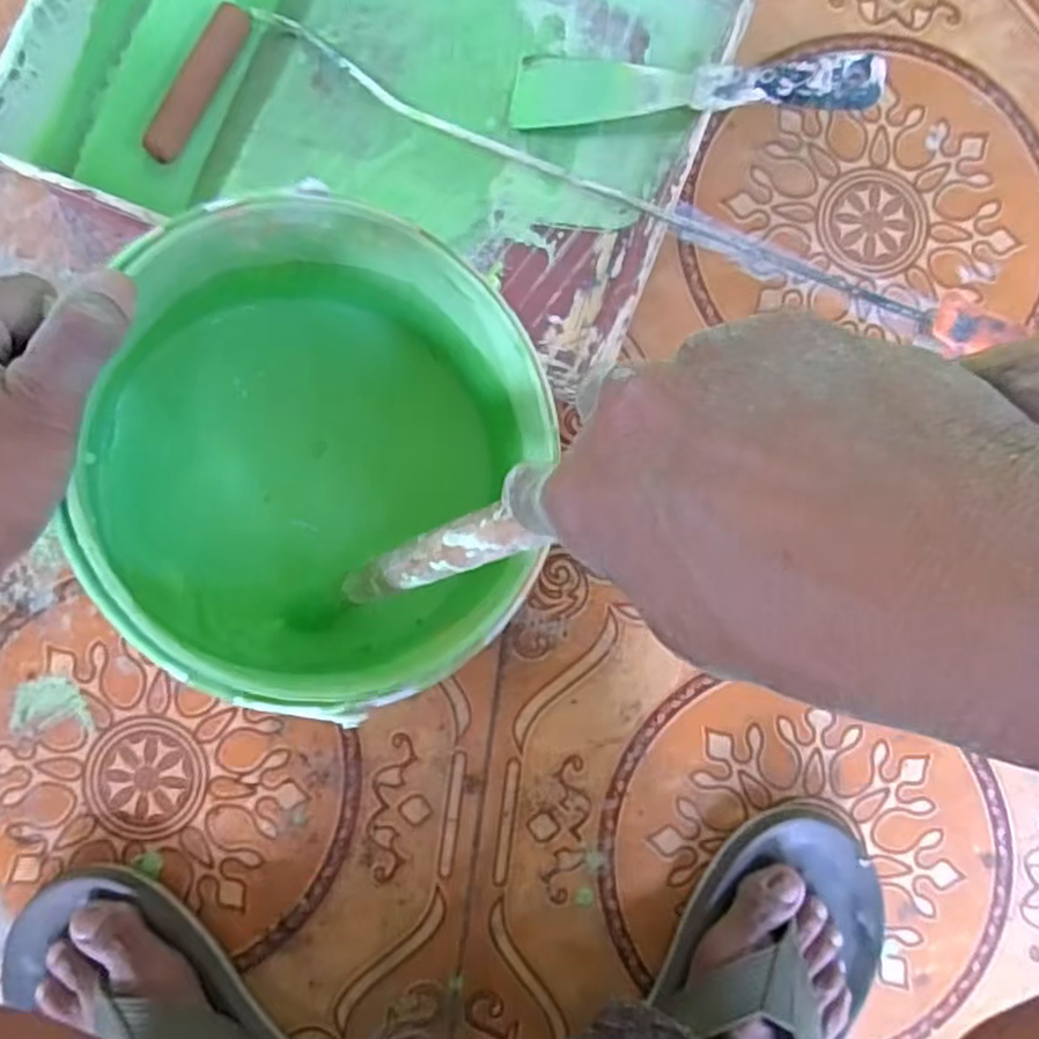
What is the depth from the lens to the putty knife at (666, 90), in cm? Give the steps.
Edge pixels: (510, 95), (884, 85)
Physical span across the view ~ 21.3 cm
Span in the image = sqrt((884 - 510)**2 + (95 - 85)**2) = 374 px
Focal length ~ 790 px
Distance from the camera = focal length * physical span / span in the image = 790 * 21.3 / 374 = 45.0 cm
